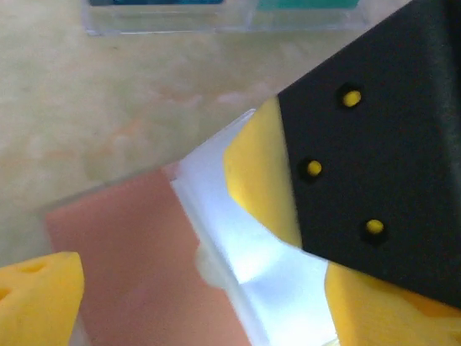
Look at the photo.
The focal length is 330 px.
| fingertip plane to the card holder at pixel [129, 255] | 0.038 m |
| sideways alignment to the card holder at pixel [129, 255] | left: 0.035 m |
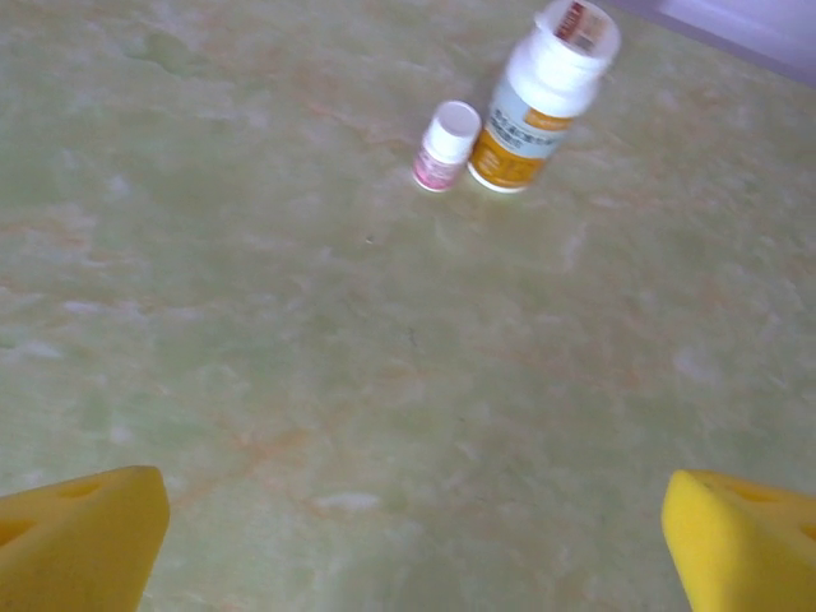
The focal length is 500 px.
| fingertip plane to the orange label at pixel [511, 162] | 0.232 m |
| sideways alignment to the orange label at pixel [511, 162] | right: 0.056 m |
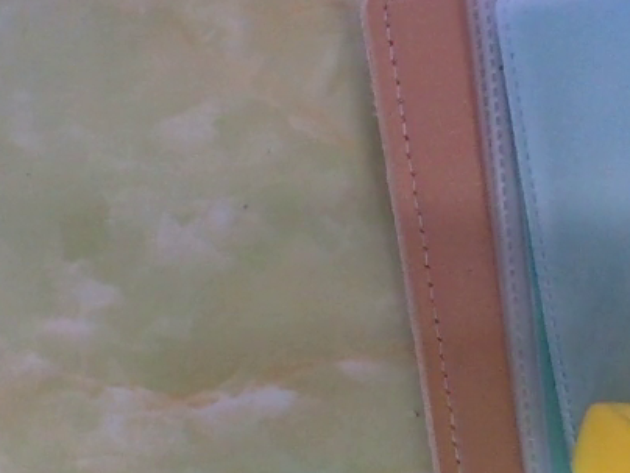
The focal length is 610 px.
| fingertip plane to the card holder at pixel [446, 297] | 0.013 m |
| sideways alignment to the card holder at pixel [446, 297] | right: 0.029 m |
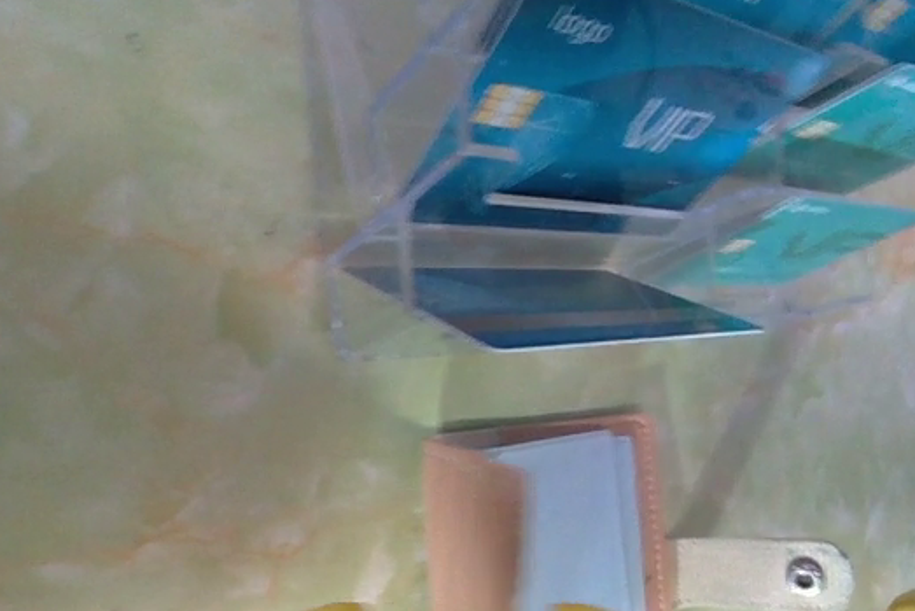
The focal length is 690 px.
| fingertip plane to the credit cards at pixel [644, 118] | 0.079 m |
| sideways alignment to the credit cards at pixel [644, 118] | right: 0.037 m |
